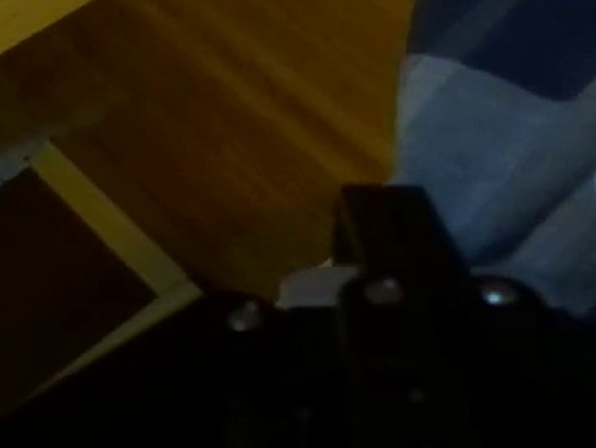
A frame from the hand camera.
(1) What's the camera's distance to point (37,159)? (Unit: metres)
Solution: The distance from the camera to point (37,159) is 3.28 meters.
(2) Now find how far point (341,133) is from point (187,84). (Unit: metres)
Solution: Taking depth into account, point (187,84) and point (341,133) are 0.49 meters apart.
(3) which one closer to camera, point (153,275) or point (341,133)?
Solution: Of point (153,275) and point (341,133), the shallower in depth is point (341,133).
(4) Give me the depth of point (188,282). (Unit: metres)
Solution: Point (188,282) appears at a camera distance of 2.94 meters.
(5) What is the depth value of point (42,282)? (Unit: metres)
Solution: The distance from the camera to point (42,282) is 3.10 meters.
